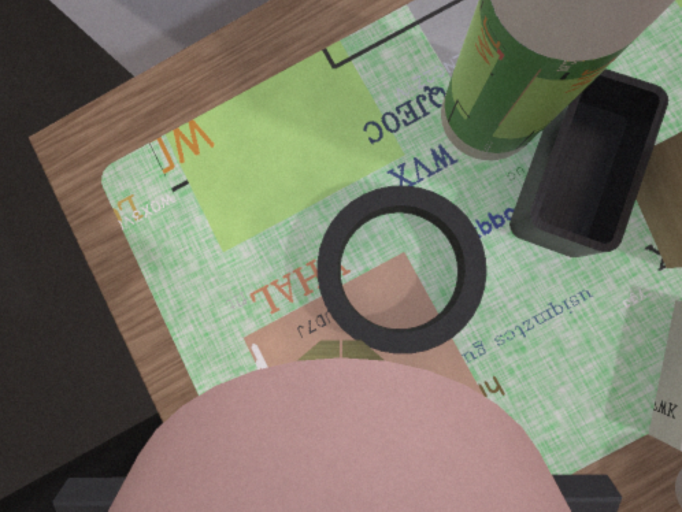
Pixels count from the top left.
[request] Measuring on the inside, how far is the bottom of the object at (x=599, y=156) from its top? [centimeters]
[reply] 3.1
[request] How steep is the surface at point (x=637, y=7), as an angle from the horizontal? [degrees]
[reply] 64
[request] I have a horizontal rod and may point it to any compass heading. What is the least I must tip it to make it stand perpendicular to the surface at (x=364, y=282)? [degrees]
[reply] 90
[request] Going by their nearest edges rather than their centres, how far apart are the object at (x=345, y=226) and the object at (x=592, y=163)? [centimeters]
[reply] 2.7
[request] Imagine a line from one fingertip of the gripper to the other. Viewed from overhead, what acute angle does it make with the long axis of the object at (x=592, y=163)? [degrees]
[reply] 69
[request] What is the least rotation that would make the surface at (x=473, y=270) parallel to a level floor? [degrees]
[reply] 1
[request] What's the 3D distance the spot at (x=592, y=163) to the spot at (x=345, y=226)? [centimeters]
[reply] 16.4
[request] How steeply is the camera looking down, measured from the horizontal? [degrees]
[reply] 83
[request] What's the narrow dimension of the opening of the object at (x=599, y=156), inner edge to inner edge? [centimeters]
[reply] 4.2
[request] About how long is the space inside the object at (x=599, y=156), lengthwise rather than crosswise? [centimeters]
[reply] 9.3
